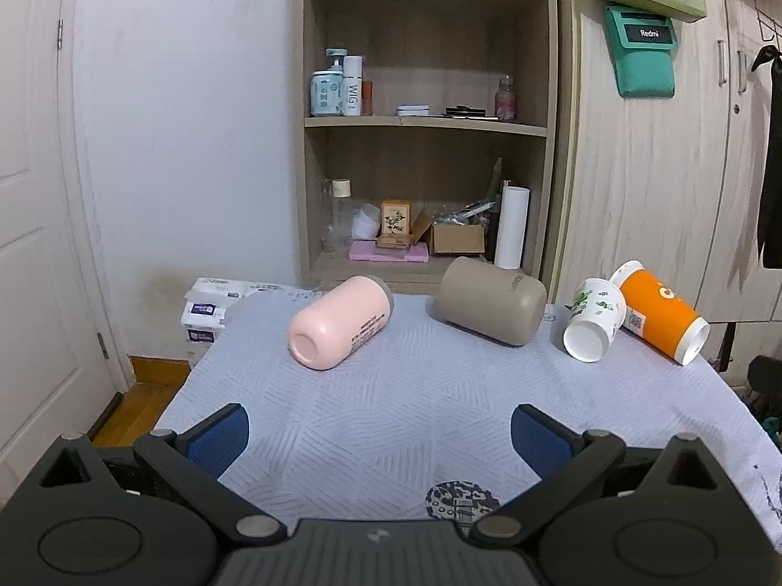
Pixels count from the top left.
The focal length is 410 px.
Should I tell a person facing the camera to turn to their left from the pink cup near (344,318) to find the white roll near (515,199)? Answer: Yes
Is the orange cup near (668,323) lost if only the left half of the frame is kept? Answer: Yes
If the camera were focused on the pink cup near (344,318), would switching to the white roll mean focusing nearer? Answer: No
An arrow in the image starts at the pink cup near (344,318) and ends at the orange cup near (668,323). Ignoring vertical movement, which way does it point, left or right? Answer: Right
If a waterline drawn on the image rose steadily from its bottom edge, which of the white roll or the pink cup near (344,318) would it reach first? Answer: The pink cup
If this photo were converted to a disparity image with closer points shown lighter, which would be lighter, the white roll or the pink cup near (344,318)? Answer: The pink cup
